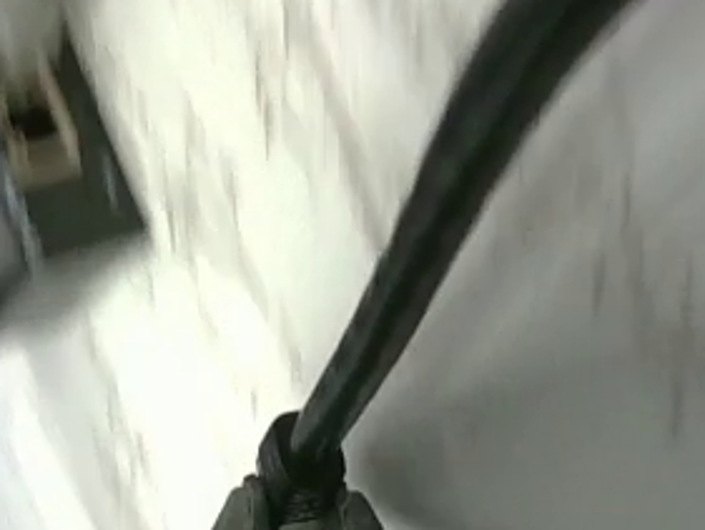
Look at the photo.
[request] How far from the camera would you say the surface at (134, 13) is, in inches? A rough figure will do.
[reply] 7in
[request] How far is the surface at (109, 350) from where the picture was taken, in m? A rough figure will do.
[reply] 0.26m
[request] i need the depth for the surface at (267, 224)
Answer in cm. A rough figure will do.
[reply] 15cm
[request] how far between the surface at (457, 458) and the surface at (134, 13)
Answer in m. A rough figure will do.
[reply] 0.09m
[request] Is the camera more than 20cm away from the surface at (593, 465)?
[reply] No
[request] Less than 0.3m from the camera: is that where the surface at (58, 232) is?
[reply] Yes
